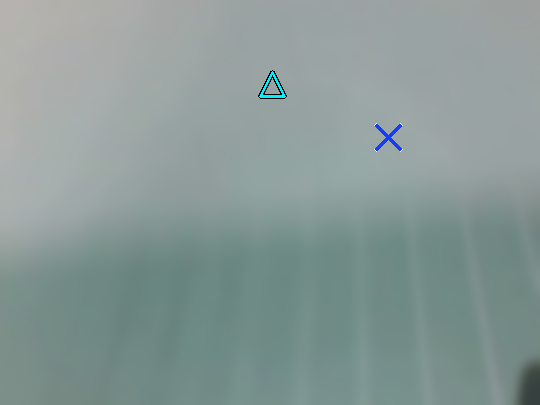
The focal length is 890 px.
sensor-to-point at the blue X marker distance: 26.8 inches
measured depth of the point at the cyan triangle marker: 25.8 inches
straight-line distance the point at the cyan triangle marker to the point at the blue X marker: 3.8 inches
